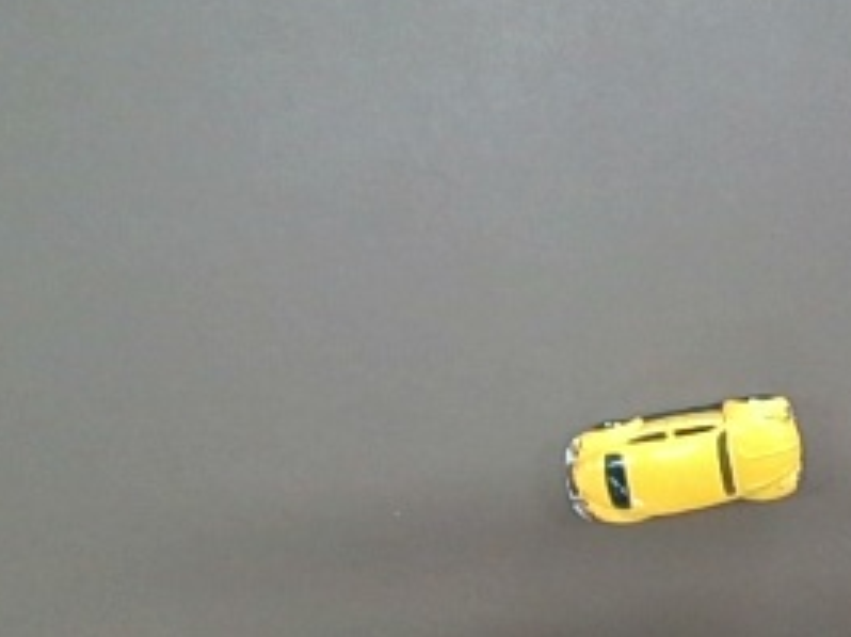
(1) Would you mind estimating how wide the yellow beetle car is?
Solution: 4.5 cm.
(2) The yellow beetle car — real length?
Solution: 10.9 cm.
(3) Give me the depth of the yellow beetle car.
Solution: 56.2 cm.
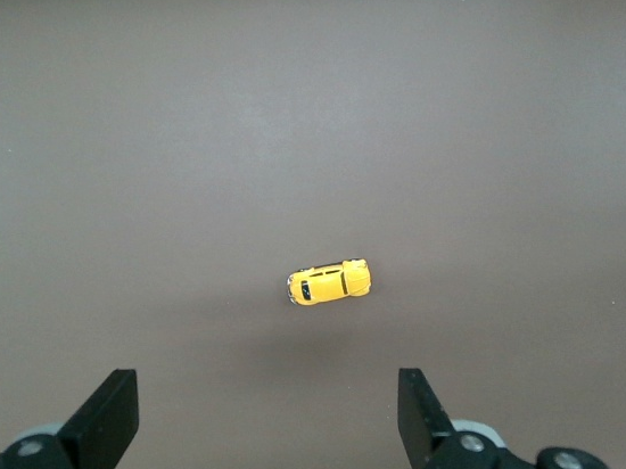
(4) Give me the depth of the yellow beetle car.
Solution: 56.7 cm.
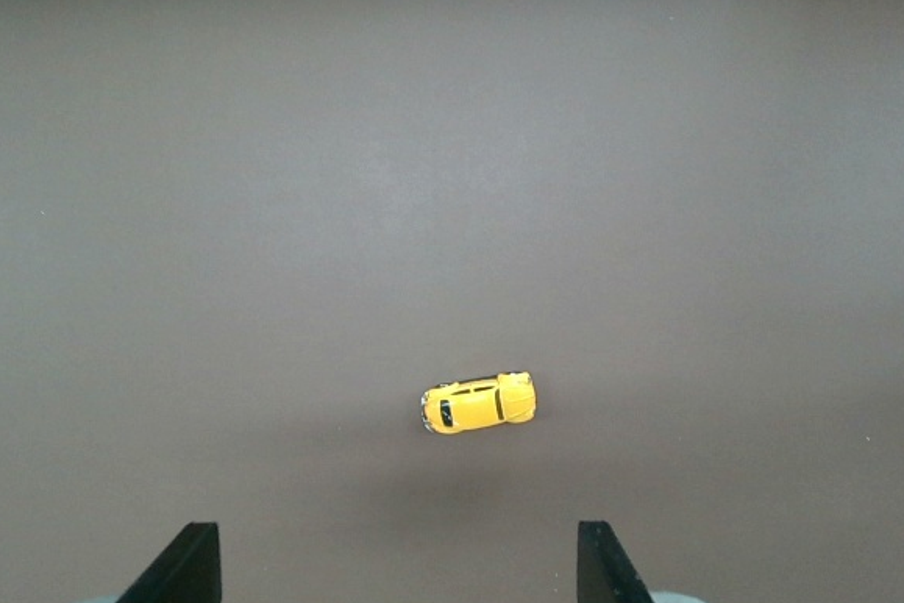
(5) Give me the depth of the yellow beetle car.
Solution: 56.6 cm.
